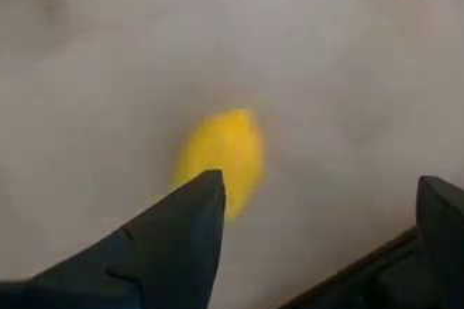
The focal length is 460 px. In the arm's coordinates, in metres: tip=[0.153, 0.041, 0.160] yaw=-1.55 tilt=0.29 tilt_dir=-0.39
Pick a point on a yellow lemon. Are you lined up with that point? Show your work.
Yellow lemon: at (220, 155)
Where the gripper would land: (268, 116)
Error right in the picture ~ -0.028 m
Error up in the picture ~ -0.015 m
Picture right, in the arm's axes = (cos(yaw), sin(yaw)) = (cos(-1.55), sin(-1.55)) = (0.021, -1.000)
Picture up, in the arm's axes = (-sin(yaw), cos(yaw)) = (1.000, 0.021)
Move = error right * picture right + error up * picture up = -0.028 * (0.021, -1.000) + (-0.015) * (1.000, 0.021) = (-0.016, 0.028) m
Goal = tip + move = (0.153, 0.041) + (-0.016, 0.028) = (0.137, 0.069) m
Length of the move = sqrt((-0.016)**2 + 0.028**2) = 0.032 m
Lined up (within 0.02 m)? 0.032 >= 0.02, so no
